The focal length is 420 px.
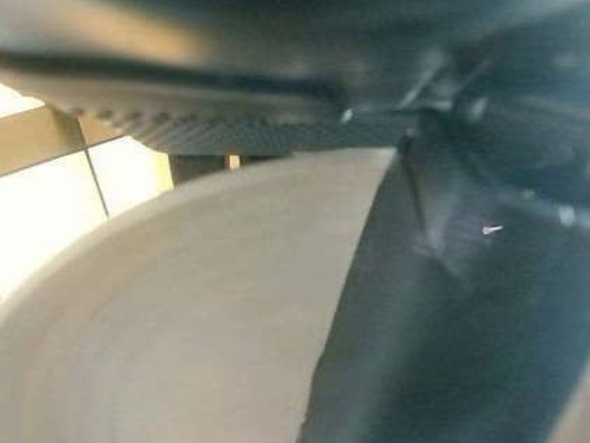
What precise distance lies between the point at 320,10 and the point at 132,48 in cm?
1.9

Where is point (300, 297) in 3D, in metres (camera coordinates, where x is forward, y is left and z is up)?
(0.103, -0.001, -0.019)

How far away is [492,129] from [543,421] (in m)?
0.041

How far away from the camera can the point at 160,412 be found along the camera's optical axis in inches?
4.92

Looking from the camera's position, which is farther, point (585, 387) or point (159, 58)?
point (585, 387)

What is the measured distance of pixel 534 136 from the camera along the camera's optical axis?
4.8cm

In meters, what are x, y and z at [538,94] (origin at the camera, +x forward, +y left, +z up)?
(0.046, -0.026, 0.013)

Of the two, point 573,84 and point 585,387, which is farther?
point 585,387

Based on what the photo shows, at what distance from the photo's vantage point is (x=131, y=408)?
12.5 centimetres

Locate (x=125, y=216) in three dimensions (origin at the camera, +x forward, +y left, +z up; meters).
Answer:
(0.084, 0.032, 0.001)

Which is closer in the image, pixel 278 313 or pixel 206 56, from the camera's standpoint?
pixel 206 56

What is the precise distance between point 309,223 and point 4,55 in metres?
0.053

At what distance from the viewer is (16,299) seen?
0.088m

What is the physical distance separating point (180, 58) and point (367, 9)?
19 millimetres

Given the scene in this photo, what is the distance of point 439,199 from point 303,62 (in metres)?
0.021

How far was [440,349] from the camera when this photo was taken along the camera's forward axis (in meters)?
0.053

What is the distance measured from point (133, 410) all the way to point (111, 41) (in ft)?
0.369

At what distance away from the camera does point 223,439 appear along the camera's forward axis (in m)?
0.122

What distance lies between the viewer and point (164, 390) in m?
0.122

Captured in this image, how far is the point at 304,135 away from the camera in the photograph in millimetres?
64

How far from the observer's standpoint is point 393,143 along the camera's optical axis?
0.069m
